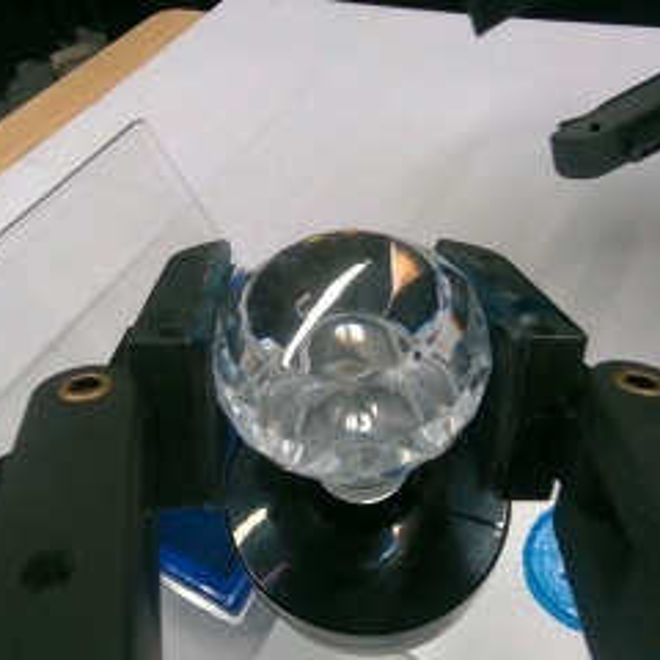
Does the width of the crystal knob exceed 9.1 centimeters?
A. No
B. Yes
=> A. No
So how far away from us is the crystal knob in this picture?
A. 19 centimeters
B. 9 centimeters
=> B. 9 centimeters
